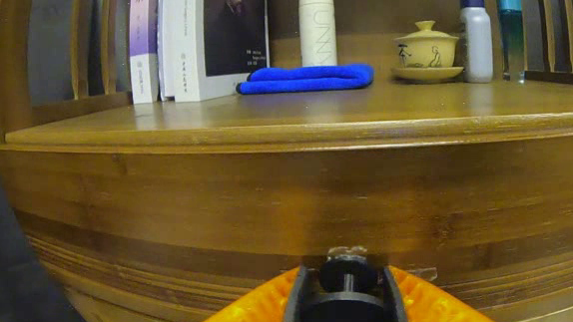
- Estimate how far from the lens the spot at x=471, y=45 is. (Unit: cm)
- 30.9 cm, roughly.
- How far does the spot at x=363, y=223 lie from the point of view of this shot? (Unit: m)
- Close to 0.134 m.
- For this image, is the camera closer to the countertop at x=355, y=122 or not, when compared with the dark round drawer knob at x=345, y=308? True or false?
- false
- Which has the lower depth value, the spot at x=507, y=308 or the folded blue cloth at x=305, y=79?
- The closer one is the spot at x=507, y=308.
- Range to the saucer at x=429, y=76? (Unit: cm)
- 32.6 cm or so.
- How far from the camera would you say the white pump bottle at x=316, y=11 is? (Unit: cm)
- Depth: 34.7 cm.
